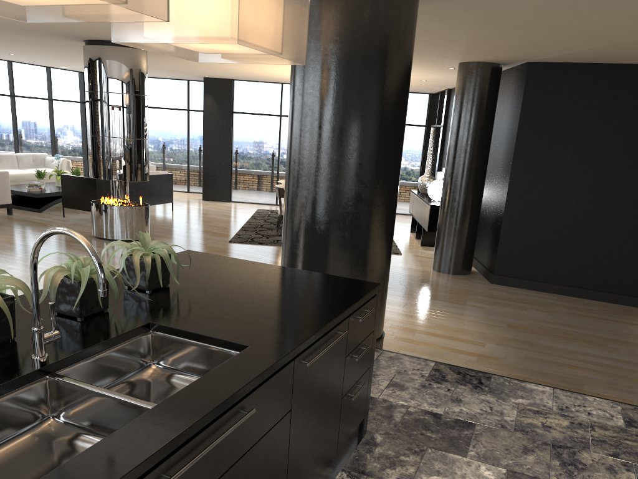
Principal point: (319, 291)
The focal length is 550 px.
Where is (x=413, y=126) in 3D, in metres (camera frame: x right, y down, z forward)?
(2.14, -3.75, 12.48)

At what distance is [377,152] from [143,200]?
7.53 metres

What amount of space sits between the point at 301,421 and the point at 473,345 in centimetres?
333

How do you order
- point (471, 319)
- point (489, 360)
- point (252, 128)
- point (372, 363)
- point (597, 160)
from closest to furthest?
point (372, 363) < point (489, 360) < point (471, 319) < point (597, 160) < point (252, 128)

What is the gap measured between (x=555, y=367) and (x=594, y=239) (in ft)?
8.93

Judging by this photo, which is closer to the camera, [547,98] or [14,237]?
[547,98]

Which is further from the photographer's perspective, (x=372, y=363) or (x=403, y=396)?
(x=403, y=396)

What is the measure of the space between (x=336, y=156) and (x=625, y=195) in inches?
173

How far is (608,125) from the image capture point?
20.8ft

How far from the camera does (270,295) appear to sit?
2435 millimetres

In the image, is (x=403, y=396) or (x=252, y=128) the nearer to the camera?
(x=403, y=396)

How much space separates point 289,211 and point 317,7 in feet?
4.35

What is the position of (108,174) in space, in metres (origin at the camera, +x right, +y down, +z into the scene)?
(-3.01, -1.68, 7.85)

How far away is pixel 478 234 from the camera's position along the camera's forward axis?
8.11m

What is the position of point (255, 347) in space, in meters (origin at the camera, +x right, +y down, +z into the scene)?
(-0.22, 0.19, 1.86)

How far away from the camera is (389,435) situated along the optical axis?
118 inches

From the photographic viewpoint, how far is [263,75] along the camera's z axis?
35.8ft

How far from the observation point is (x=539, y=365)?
4.69 metres

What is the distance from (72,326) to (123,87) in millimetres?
6568

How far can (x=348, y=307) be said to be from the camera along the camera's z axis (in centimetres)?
236

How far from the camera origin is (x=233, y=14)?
1821mm

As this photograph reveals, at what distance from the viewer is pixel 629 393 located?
14.0 feet

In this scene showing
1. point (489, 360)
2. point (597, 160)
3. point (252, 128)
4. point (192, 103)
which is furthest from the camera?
point (192, 103)
